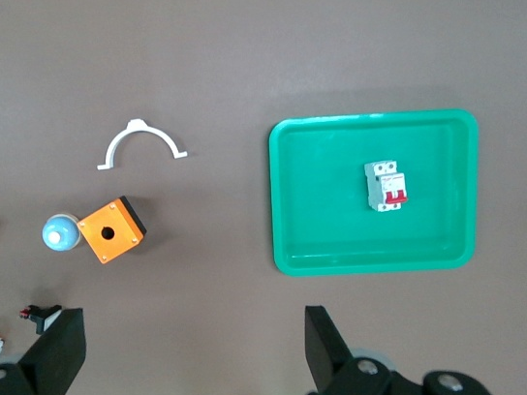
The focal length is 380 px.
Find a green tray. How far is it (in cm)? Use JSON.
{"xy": [280, 196], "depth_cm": 61.8}
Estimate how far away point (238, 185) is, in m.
0.636
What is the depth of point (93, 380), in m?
0.696
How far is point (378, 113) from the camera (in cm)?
61.2
